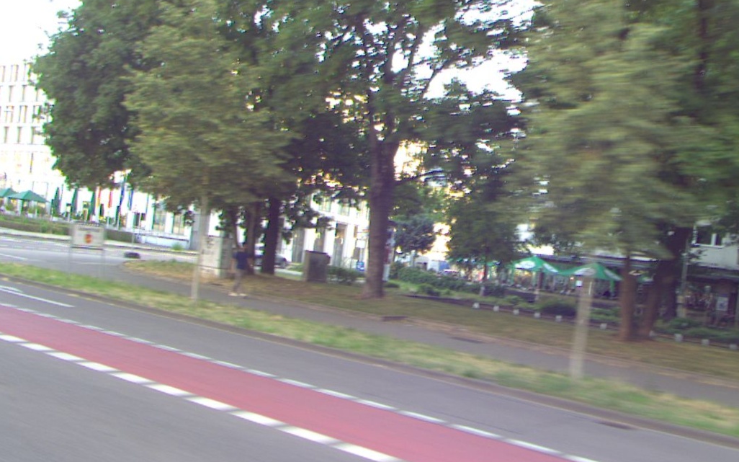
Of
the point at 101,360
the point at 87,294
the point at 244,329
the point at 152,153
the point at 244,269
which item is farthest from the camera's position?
the point at 244,269

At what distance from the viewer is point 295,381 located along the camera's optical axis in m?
9.65

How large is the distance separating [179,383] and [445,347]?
25.5 ft

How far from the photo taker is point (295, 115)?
17802mm

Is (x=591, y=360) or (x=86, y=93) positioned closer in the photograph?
(x=591, y=360)

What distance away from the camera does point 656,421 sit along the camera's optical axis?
30.9 feet

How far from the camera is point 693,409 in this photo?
11026mm

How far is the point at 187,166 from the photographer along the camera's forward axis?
1741cm

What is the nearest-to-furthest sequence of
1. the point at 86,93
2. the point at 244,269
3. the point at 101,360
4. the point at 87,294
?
the point at 101,360
the point at 87,294
the point at 244,269
the point at 86,93

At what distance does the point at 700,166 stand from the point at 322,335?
8.16m

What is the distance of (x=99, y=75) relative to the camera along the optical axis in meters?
23.3

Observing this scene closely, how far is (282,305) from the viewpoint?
21.6 m

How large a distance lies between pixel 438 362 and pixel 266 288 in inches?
501

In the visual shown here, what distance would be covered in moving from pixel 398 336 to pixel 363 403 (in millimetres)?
8249

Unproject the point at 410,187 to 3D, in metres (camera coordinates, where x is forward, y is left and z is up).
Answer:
(26.81, -1.59, 1.55)

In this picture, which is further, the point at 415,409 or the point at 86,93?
the point at 86,93

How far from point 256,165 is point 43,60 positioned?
11.3 metres

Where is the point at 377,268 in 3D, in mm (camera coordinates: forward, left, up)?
(24013, -317, -1238)

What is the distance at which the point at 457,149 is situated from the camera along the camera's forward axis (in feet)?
51.0

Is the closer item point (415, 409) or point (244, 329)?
point (415, 409)

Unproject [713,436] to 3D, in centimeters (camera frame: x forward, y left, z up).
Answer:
(883, -456, -261)

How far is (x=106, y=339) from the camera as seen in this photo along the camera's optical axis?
1141 centimetres

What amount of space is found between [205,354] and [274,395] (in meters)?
3.15
